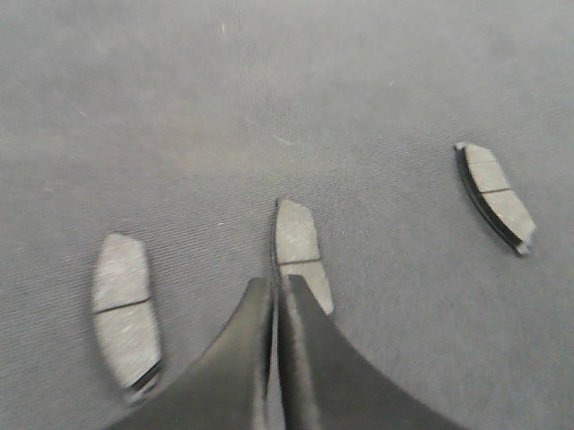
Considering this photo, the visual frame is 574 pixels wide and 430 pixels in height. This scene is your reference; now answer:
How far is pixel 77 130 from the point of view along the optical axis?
367mm

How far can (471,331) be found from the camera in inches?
12.85

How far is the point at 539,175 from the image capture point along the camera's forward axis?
422 millimetres

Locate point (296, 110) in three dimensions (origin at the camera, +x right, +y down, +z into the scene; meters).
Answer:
(0.019, -0.081, 0.418)

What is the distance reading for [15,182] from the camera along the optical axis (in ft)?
1.089

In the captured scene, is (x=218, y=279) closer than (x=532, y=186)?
Yes

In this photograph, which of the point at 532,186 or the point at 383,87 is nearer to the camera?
the point at 532,186

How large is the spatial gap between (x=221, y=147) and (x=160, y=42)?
0.141m

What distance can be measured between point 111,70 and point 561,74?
1.621ft

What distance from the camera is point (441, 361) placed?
1.021 feet

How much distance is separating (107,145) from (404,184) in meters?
0.255

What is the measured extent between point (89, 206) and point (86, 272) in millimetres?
53

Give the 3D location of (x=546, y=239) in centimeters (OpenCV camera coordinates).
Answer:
(23.2, 3.7, 38.2)

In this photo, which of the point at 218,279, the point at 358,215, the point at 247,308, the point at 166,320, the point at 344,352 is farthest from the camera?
the point at 358,215

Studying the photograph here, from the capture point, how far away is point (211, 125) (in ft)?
1.284

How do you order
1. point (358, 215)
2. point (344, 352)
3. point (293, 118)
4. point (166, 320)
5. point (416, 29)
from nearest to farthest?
1. point (344, 352)
2. point (166, 320)
3. point (358, 215)
4. point (293, 118)
5. point (416, 29)

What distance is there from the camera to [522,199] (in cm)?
40.2

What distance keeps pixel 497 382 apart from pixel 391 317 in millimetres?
82

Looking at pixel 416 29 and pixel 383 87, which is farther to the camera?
pixel 416 29

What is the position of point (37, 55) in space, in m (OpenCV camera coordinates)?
(-0.216, -0.127, 0.404)

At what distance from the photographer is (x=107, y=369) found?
274mm

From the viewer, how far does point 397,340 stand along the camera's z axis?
0.314 meters

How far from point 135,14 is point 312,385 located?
46.6cm
